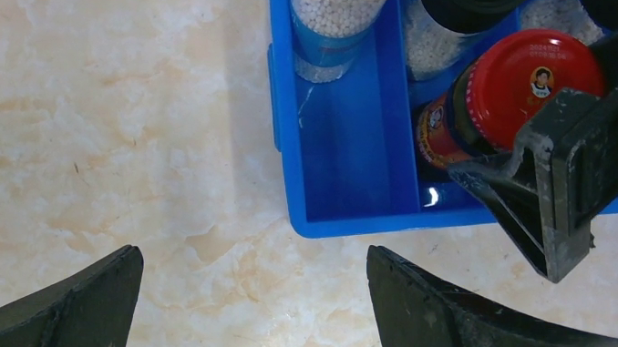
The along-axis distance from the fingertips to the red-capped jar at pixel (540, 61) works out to 3.9 inches.
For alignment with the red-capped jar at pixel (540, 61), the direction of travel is right.
